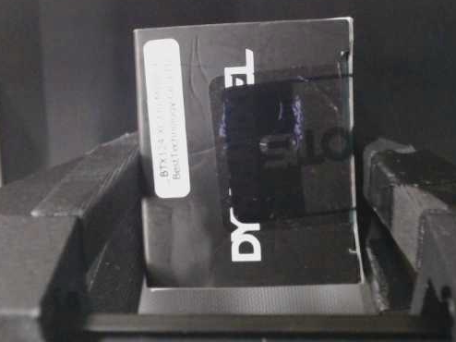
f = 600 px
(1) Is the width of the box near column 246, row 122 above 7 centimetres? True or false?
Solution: False.
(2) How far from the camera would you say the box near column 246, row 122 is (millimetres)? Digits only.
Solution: 128
